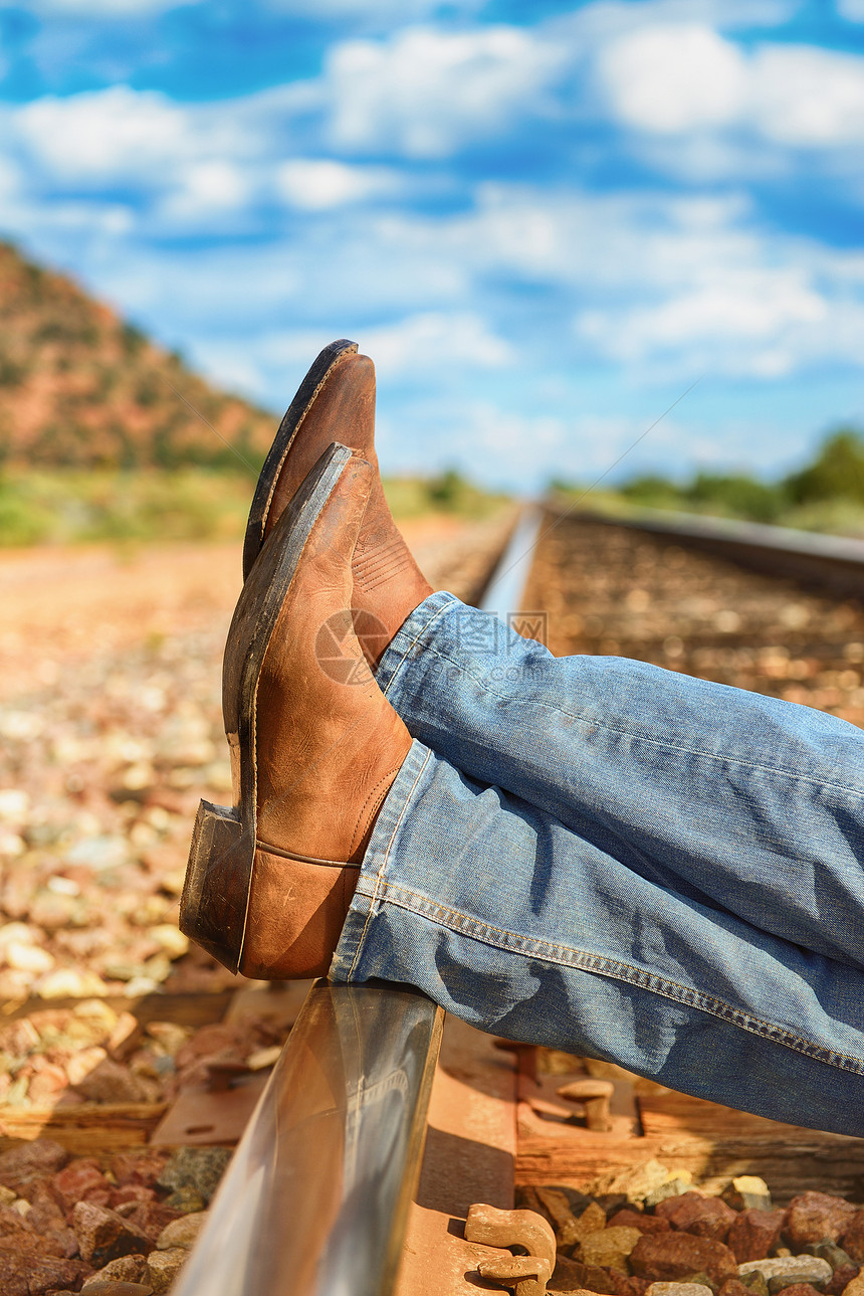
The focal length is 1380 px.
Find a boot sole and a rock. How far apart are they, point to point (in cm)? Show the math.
Boot sole: pixel (241, 674), depth ≈ 70.6 cm
Rock: pixel (680, 1257), depth ≈ 71.5 cm
Offset in the image plane ≈ 37.7 cm
Depth offset = 71.5 - 70.6 = 0.9 cm
Distance = √(offset in the image plane² + depth offset²) = √(37.7² + 0.9²) = 37.7 cm
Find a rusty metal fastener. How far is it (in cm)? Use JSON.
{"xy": [510, 1230], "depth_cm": 68.9}
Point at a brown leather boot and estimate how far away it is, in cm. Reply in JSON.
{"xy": [293, 745], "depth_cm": 70.6}
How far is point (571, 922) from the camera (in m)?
0.680
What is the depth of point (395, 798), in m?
0.706
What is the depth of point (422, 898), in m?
0.687
